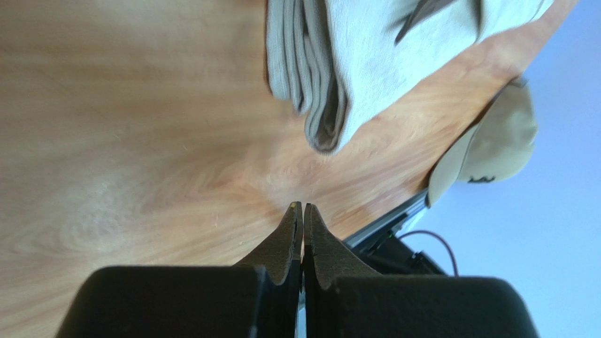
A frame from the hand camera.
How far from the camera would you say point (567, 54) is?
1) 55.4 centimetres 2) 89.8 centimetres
1
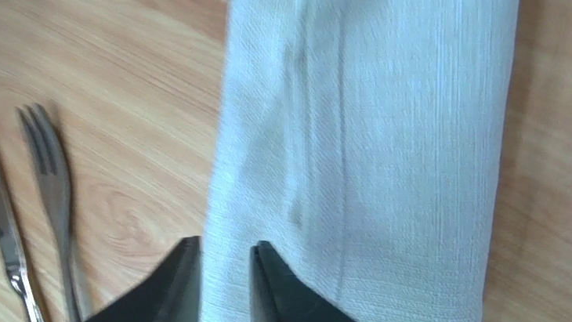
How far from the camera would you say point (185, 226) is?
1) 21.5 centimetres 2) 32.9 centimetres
1
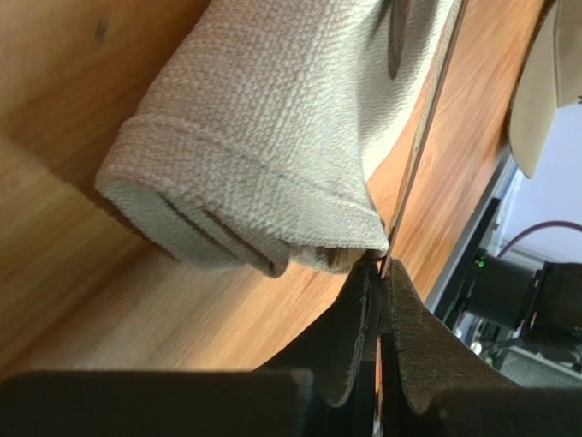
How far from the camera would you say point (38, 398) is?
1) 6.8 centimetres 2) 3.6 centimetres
2
